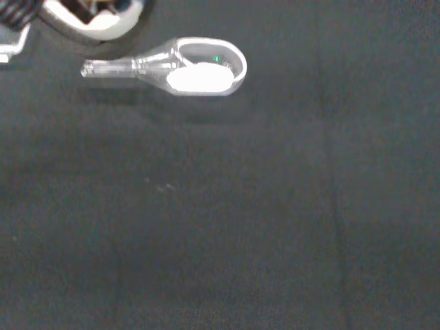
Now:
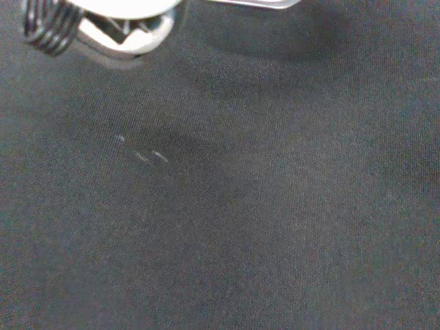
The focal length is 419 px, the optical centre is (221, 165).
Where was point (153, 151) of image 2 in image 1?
[166, 184]
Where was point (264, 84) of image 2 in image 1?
[222, 136]
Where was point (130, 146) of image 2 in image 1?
[153, 183]
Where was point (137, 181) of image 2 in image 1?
[160, 201]
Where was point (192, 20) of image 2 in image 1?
[175, 104]
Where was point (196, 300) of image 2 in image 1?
[202, 257]
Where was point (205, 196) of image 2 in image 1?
[199, 203]
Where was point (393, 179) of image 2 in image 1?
[299, 179]
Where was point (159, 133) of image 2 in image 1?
[167, 173]
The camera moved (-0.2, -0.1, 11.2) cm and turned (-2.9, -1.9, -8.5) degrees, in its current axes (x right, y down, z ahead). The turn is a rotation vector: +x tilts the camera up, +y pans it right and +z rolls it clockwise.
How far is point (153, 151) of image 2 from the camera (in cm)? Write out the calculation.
In image 1: (166, 184)
Lens distortion: small
Without the rotation = (166, 184) rotated by (2.9, 1.9, 8.5) degrees = (179, 156)
Disparity in x = 179 - 153 = 26 px
Pixels from centre = 179 - 221 = -42 px
Depth = (focal length * move right - pixels from centre * move ahead) / disparity = (419 * (-0.2) - (-42) * 11.2) / 26 = (-83.8 - (-470.4)) / 26 = 386.6 / 26 = 14.9 cm
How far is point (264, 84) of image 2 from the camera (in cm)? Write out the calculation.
In image 1: (222, 136)
Lens distortion: small
Without the rotation = (222, 136) rotated by (2.9, 1.9, 8.5) degrees = (242, 116)
Disparity in y = 116 - 84 = 32 px
Pixels from centre = 116 - 165 = -49 px
Depth = (focal length * move down - pixels from centre * move ahead) / disparity = (419 * (-0.1) - (-49) * 11.2) / 32 = (-41.9 - (-548.8)) / 32 = 506.9 / 32 = 15.8 cm
